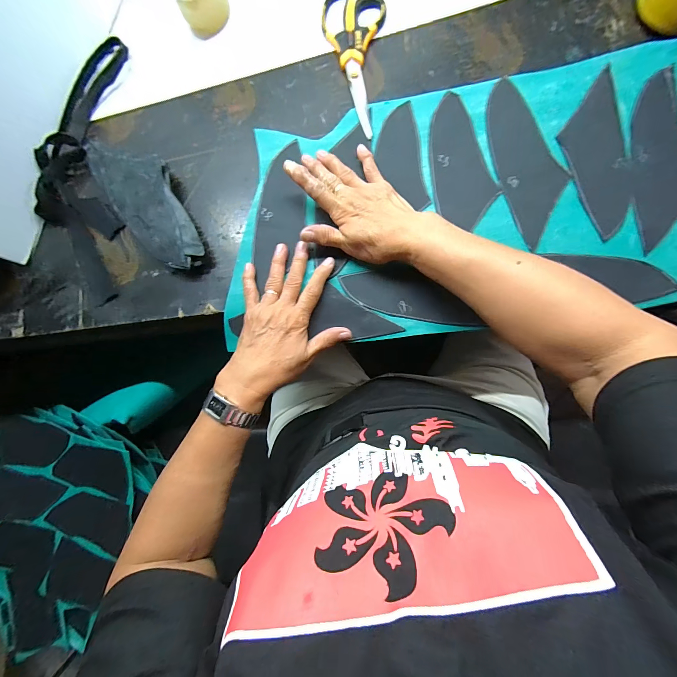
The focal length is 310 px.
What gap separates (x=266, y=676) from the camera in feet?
0.495

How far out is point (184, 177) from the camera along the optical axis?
0.395 meters

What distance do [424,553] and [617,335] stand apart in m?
0.203

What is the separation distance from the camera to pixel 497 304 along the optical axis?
27.3 cm

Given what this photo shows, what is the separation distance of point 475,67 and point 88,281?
552mm

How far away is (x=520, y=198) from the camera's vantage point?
353mm

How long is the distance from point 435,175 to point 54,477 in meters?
0.818

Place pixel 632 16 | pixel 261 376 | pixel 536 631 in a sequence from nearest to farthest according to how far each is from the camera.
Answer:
pixel 536 631 → pixel 261 376 → pixel 632 16

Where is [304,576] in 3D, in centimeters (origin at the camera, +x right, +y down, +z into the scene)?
(-2.1, 14.7, 18.7)

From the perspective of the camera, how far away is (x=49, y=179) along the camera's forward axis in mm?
392

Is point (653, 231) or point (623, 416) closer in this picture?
point (623, 416)

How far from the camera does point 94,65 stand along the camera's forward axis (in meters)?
0.407

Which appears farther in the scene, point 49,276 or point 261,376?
point 49,276

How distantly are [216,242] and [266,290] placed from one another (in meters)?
0.100

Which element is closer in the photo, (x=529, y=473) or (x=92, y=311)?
(x=529, y=473)

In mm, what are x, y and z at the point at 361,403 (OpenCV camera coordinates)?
(30, 83, 387)

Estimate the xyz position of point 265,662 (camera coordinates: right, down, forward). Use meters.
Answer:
(-0.037, 0.167, 0.156)

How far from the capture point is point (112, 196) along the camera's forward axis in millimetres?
382

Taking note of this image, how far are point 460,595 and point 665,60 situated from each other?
22.45 inches

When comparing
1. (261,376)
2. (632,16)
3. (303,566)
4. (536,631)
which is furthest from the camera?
(632,16)

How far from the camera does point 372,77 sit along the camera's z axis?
38.8 cm

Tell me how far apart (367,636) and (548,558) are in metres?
0.102

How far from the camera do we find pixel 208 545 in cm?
31.9
